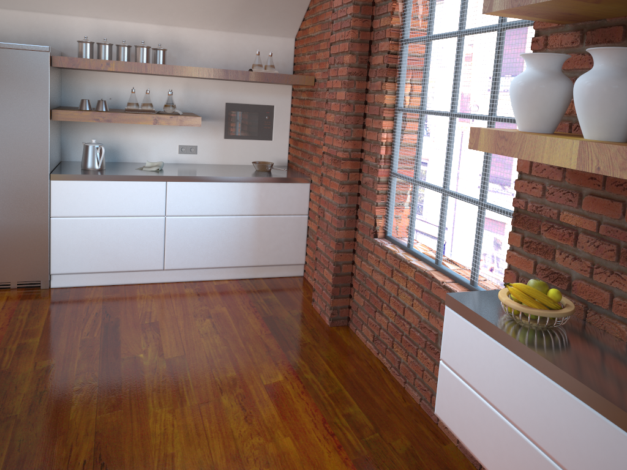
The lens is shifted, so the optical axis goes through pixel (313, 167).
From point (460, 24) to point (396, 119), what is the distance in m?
0.77

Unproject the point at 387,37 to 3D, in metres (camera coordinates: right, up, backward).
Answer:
(0.44, 0.78, -3.23)

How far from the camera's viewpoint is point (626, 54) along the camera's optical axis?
141 centimetres

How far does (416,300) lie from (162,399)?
1.38m

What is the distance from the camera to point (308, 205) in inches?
179

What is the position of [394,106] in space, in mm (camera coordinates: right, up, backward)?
(490, 368, -3281)

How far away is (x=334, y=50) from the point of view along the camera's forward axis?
369 cm

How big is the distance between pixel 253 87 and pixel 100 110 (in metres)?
1.39

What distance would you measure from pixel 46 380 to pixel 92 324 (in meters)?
0.70

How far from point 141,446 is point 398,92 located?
7.45 ft

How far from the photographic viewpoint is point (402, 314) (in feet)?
9.78

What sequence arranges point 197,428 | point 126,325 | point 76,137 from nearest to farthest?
point 197,428 < point 126,325 < point 76,137

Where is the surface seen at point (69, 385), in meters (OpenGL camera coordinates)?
(-1.25, -1.12, -2.76)

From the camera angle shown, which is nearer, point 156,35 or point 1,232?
point 1,232

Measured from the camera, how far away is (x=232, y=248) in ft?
14.4

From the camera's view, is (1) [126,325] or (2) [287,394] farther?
(1) [126,325]

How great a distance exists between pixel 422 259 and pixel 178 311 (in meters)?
1.81

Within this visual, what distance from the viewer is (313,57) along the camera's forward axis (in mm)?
4525

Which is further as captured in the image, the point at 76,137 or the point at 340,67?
the point at 76,137

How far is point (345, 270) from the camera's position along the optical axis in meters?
3.64

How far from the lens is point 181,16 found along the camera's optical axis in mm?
4584

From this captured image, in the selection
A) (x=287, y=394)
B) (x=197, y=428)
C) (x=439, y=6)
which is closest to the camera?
(x=197, y=428)

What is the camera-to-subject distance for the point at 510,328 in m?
1.69
